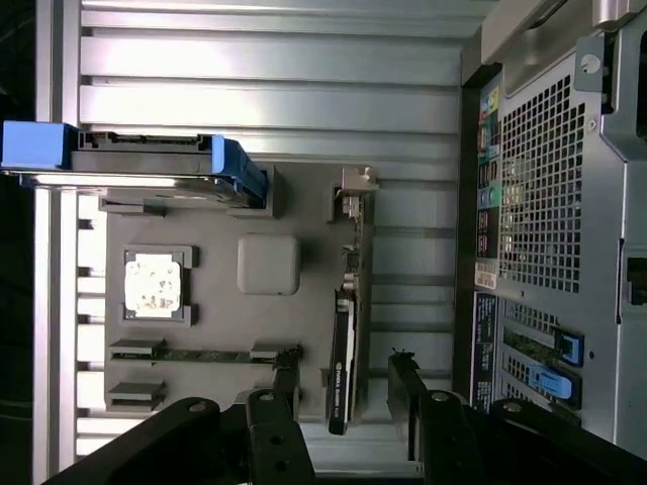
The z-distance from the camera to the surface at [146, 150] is 176 mm.
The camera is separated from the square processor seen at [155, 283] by 311 mm.
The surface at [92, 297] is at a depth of 336 mm.
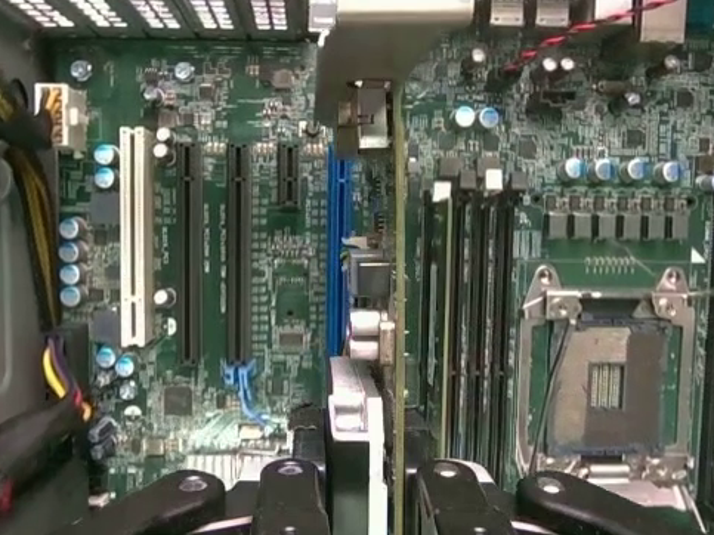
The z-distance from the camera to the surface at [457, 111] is 234 mm.
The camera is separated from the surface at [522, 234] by 249 mm.
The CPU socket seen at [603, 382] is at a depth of 257 mm.
